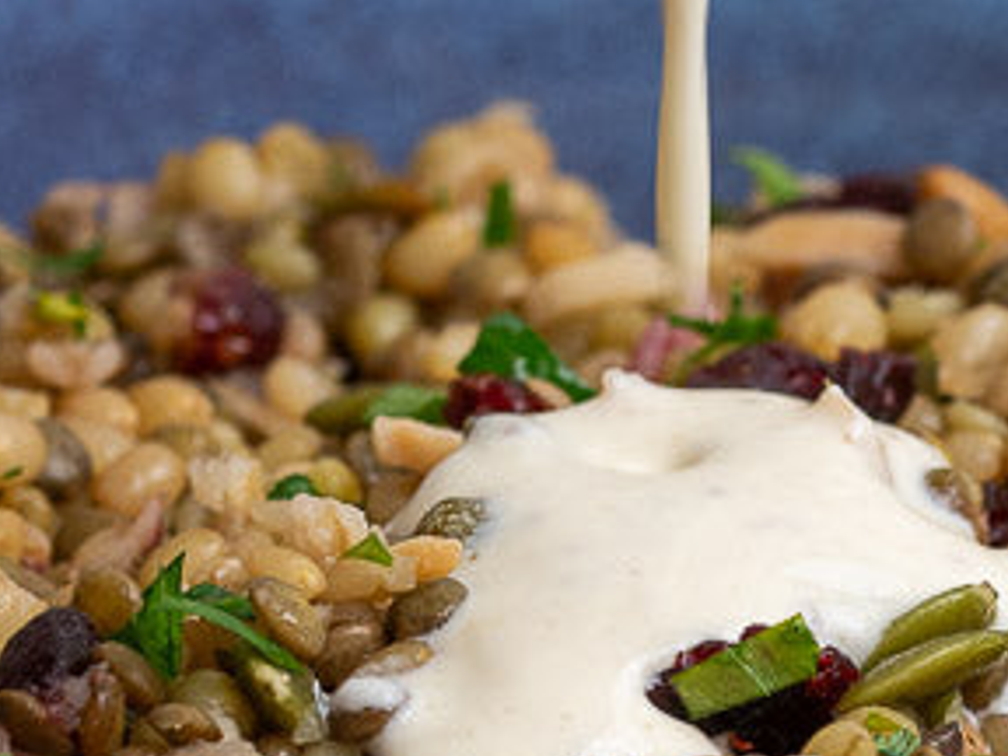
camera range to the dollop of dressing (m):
0.38
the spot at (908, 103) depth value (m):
0.49
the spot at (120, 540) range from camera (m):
0.40
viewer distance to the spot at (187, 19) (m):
0.48
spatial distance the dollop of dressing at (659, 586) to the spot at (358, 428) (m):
0.05
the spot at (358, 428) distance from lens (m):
0.41
